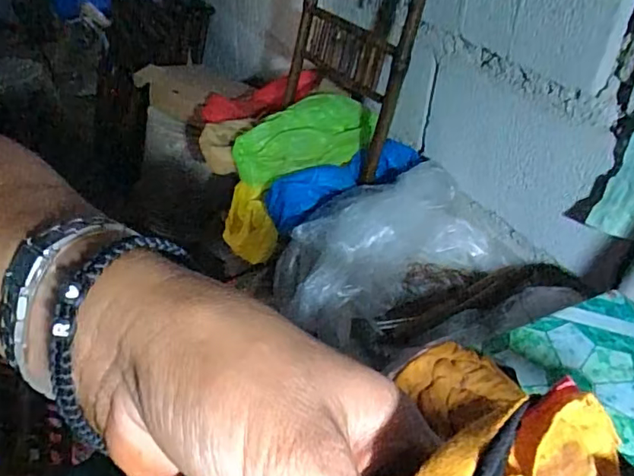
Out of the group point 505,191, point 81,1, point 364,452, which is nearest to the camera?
point 364,452

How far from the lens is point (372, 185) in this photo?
0.843 meters

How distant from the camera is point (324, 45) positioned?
924 millimetres

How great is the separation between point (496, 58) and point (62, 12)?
2.374 metres

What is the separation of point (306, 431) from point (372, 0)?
0.961m

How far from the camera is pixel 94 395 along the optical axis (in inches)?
5.95

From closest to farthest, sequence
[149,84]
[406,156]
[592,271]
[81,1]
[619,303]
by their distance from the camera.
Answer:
[619,303]
[592,271]
[406,156]
[149,84]
[81,1]

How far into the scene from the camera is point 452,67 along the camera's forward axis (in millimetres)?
824

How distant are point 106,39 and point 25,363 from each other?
2.586 metres

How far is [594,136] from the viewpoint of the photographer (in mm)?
628

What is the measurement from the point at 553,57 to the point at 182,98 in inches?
34.13

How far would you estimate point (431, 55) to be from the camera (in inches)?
33.35

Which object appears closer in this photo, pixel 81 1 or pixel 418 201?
pixel 418 201

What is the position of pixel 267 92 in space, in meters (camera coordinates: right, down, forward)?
(-0.106, -0.309, 1.124)

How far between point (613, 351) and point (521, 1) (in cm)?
44.1

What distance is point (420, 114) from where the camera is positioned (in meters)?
0.920

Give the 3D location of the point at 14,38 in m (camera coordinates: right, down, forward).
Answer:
(-1.278, -0.844, 2.239)

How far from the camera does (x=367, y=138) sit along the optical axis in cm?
94.3

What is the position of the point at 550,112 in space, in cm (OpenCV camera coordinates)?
(29.8, -16.0, 67.5)

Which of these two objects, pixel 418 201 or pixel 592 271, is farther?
pixel 418 201

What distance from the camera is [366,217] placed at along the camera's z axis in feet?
2.280

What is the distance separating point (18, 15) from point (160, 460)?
265.5cm

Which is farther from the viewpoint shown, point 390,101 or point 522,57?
point 390,101
